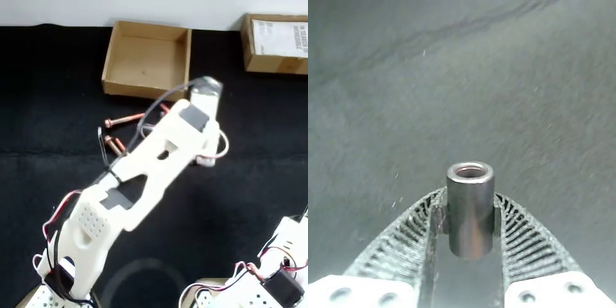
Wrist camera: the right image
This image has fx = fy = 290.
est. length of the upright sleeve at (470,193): 41 mm
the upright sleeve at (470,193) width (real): 20 mm
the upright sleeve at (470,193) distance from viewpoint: 113 mm
